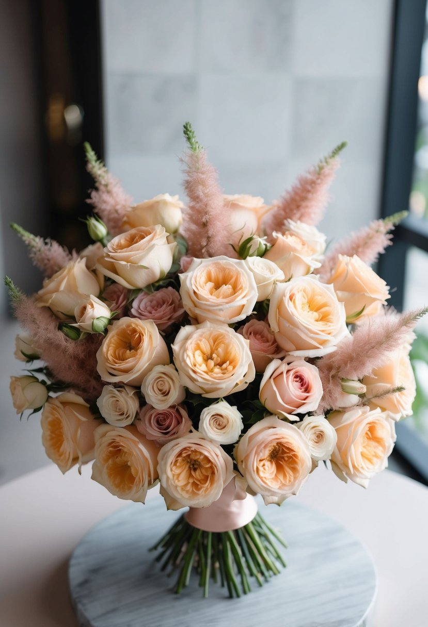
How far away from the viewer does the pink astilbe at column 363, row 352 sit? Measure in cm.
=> The pink astilbe at column 363, row 352 has a depth from the camera of 92.8 cm.
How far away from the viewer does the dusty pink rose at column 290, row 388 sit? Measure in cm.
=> The dusty pink rose at column 290, row 388 has a depth from the camera of 90.1 cm.
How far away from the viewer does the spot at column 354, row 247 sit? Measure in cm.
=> The spot at column 354, row 247 has a depth from the camera of 106.8 cm.
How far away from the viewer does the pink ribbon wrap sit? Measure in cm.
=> The pink ribbon wrap has a depth from the camera of 104.0 cm.
